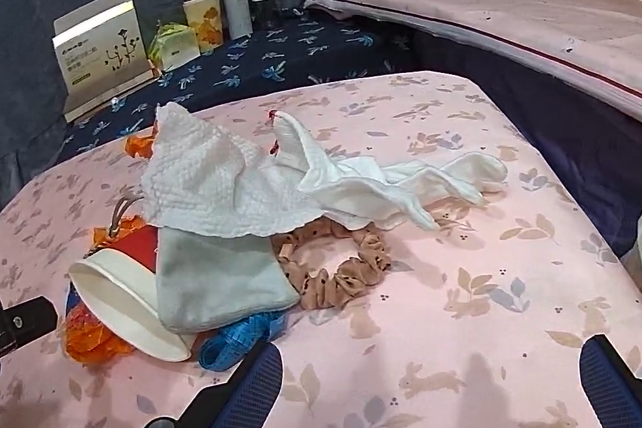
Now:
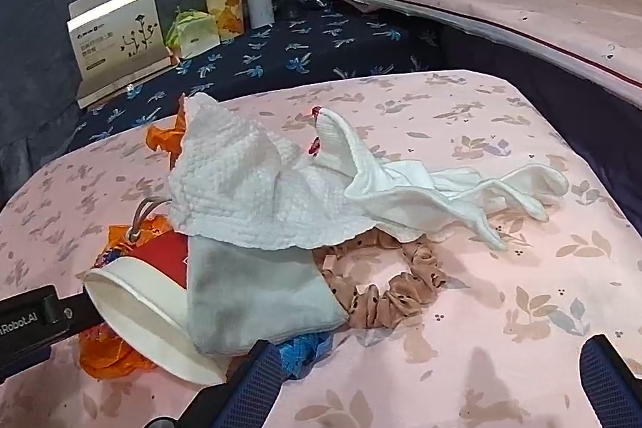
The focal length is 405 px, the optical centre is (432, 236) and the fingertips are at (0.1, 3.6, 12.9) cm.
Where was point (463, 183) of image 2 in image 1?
[409, 174]
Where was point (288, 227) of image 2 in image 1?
[245, 218]
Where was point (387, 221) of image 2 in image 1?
[337, 211]
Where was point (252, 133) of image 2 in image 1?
[215, 136]
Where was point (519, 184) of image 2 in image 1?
[459, 172]
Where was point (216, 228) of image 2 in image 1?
[181, 220]
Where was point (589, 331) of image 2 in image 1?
[528, 308]
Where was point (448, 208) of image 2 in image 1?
[383, 194]
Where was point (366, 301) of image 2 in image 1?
[315, 283]
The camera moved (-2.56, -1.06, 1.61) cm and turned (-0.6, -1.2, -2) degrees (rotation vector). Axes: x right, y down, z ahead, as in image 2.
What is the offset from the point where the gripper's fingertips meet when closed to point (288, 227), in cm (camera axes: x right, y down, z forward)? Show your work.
In image 1: (245, 218)
Lens distortion: too large to triangulate
Depth ≈ 18.0 cm
Right of the camera ≈ -6.7 cm
Down from the camera ≈ -0.4 cm
Offset = (right, down, depth) - fingertips = (-6.7, -0.4, 18.0) - (0.1, 3.6, 12.9) = (-6.8, -4.0, 5.1) cm
Between the fingers? no
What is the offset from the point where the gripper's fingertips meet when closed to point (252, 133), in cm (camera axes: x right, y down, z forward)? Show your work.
In image 1: (215, 136)
Lens distortion: too large to triangulate
Depth ≈ 18.5 cm
Right of the camera ≈ -9.1 cm
Down from the camera ≈ -5.2 cm
Offset = (right, down, depth) - fingertips = (-9.1, -5.2, 18.5) - (0.1, 3.6, 12.9) = (-9.2, -8.8, 5.6) cm
Between the fingers? no
